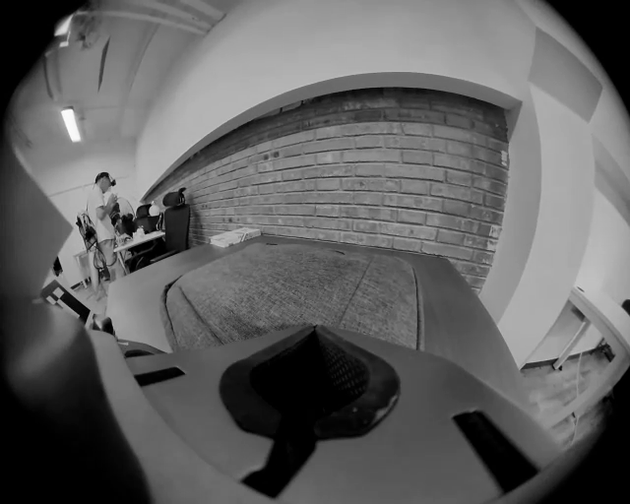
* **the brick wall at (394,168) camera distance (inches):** 19
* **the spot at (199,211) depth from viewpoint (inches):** 45
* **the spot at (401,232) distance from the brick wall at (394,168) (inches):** 10
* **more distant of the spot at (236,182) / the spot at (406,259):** spot at (236,182)
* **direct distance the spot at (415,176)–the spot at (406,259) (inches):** 12
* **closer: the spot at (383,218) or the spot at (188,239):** spot at (383,218)
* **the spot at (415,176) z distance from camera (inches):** 18
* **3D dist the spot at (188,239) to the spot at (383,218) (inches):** 59
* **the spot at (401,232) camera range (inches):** 22
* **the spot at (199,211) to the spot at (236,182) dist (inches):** 25
